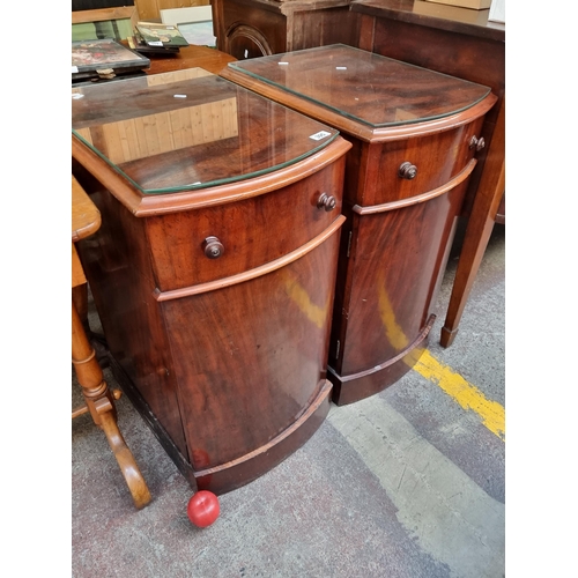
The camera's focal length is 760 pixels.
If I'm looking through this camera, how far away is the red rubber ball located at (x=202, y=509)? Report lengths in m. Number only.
1.48
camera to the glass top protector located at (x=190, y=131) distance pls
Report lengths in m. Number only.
1.30
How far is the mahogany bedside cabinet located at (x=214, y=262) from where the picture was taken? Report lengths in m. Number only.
1.23
